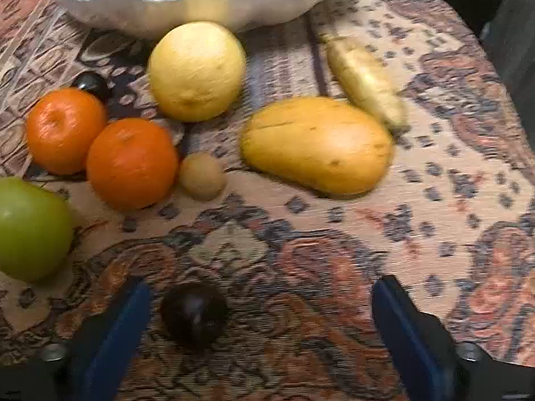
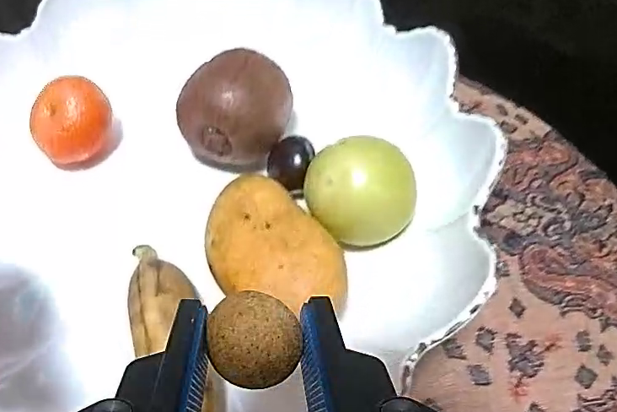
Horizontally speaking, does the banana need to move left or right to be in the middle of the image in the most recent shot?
right
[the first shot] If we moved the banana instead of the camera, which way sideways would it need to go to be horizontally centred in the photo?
left
